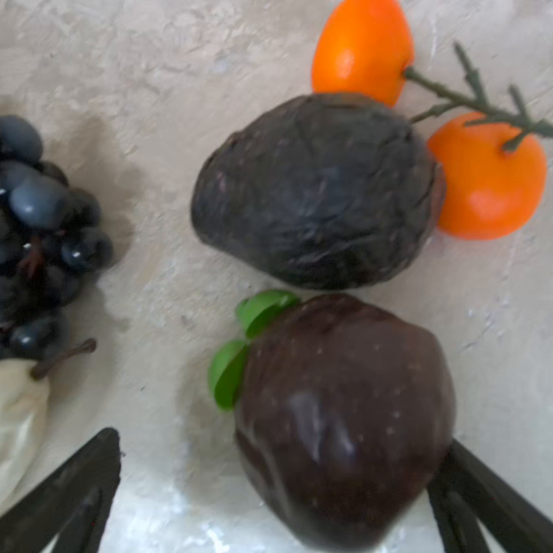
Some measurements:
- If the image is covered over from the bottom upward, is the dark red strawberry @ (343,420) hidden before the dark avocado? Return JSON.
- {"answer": "yes"}
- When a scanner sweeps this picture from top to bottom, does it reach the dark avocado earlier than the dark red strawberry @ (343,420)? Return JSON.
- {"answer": "yes"}
